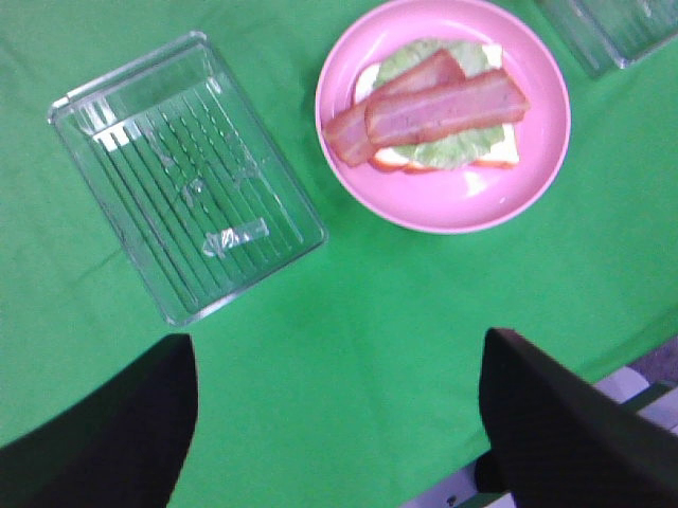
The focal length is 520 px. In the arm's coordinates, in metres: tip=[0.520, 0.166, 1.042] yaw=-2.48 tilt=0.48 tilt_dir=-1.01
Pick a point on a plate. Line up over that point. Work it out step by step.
Plate: pixel (469, 198)
Spot straight below the gripper: (307, 311)
Gap right in the picture ≈ 0.137 m
Gap up in the picture ≈ 0.098 m
Picture right, in the arm's axes = (cos(yaw), sin(yaw)) = (cos(-2.48), sin(-2.48)) = (-0.789, -0.614)
Picture up, in the arm's axes = (-sin(yaw), cos(yaw)) = (0.614, -0.789)
Move = gap right · picture right + gap up · picture up = 0.137 · (-0.789, -0.614) + 0.098 · (0.614, -0.789) = (-0.048, -0.161) m
New position = tip + move = (0.520, 0.166) + (-0.048, -0.161) = (0.472, 0.005) m
Distance to move = √((-0.048)² + (-0.161)²) = 0.168 m
Lined up before the move (within 0.02 m)? 0.168 ≥ 0.02, so no
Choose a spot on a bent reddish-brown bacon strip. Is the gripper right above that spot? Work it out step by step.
Bent reddish-brown bacon strip: pixel (488, 100)
Spot straight below the gripper: (307, 311)
Gap right in the picture ≈ 0.145 m
Gap up in the picture ≈ 0.176 m
Picture right, in the arm's axes = (cos(yaw), sin(yaw)) = (cos(-2.48), sin(-2.48)) = (-0.789, -0.614)
Picture up, in the arm's axes = (-sin(yaw), cos(yaw)) = (0.614, -0.789)
Move = gap right · picture right + gap up · picture up = 0.145 · (-0.789, -0.614) + 0.176 · (0.614, -0.789) = (-0.006, -0.228) m
New position = tip + move = (0.520, 0.166) + (-0.006, -0.228) = (0.514, -0.062) m
Distance to move = √((-0.006)² + (-0.228)²) = 0.228 m
Lined up (within 0.02 m)? 0.228 ≥ 0.02, so no
